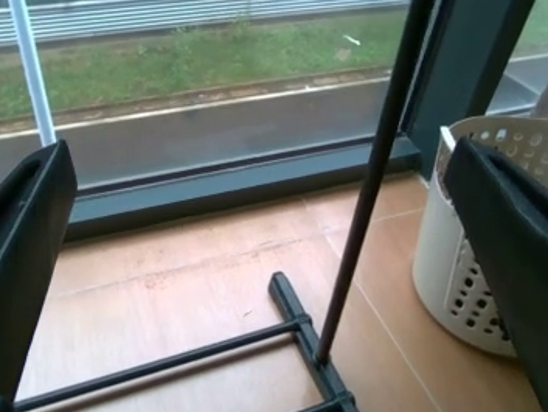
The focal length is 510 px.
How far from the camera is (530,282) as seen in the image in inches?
4.91

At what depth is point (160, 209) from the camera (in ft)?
1.45

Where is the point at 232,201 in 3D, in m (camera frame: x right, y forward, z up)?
(-0.039, 0.463, 0.005)

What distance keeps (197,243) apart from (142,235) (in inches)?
1.89

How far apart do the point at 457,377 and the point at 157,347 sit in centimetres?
20.9

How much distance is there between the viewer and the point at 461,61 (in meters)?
0.46

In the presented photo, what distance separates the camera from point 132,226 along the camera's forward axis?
0.43 m

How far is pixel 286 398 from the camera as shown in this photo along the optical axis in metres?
0.34

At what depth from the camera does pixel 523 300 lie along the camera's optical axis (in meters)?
0.13

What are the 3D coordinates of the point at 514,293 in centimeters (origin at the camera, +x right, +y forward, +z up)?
(5.9, 13.1, -2.1)

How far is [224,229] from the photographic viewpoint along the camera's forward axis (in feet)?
1.45

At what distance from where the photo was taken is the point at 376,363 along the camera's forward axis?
360 mm

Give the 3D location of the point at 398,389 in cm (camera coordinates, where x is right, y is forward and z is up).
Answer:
(8.0, 34.6, -12.0)

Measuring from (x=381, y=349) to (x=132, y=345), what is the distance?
0.581ft

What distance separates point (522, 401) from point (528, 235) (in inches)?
11.23

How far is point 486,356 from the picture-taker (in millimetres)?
379

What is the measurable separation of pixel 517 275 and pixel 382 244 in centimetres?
30.4

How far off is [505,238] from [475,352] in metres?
0.28
